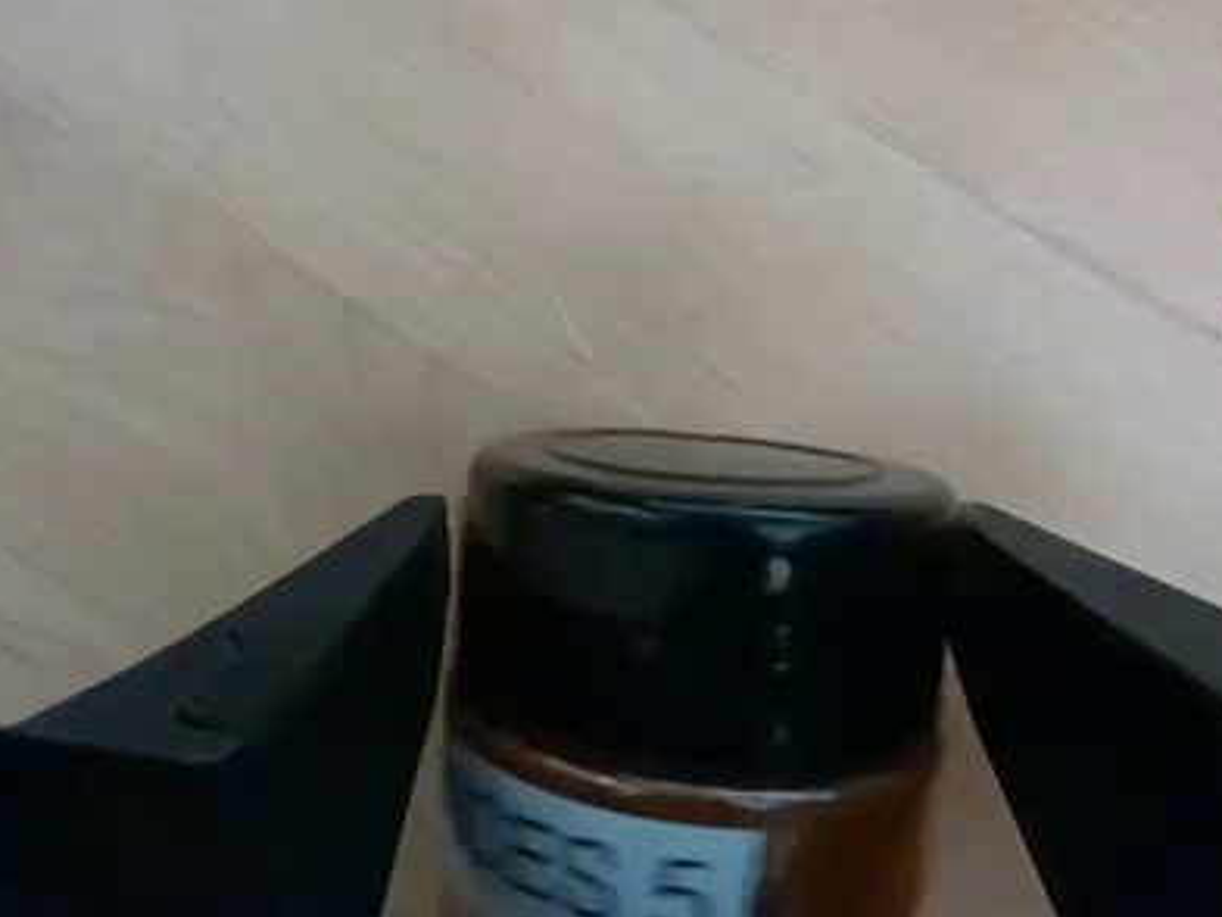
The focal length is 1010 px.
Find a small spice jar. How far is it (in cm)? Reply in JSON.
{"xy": [699, 703], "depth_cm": 8.3}
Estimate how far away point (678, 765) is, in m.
0.082
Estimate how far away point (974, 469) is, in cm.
12.4
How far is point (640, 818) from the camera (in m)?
0.083
